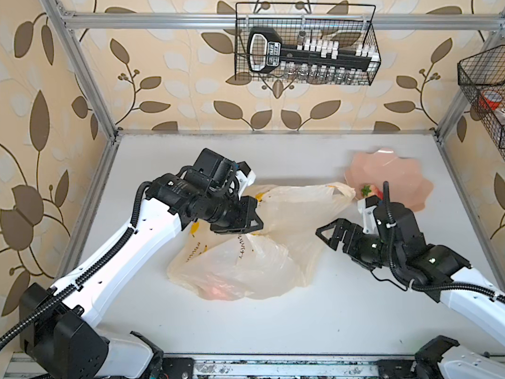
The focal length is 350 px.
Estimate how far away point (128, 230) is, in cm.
47.6
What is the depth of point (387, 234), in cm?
61.9
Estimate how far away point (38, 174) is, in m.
0.868
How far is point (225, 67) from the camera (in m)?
0.860
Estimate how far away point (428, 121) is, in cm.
122.7
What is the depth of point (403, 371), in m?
0.755
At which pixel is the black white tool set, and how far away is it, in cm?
(296, 59), 85.4 cm
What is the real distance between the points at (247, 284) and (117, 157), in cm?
67.1
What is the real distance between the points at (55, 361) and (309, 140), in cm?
97.7
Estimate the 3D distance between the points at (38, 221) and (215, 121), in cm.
61.3
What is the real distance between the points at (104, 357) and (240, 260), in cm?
33.4
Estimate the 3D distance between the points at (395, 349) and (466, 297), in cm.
36.7
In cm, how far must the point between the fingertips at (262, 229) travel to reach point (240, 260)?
8.1
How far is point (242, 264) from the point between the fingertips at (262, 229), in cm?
8.8
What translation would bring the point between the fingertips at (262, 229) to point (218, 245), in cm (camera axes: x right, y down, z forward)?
-9.8, 4.0, 2.8
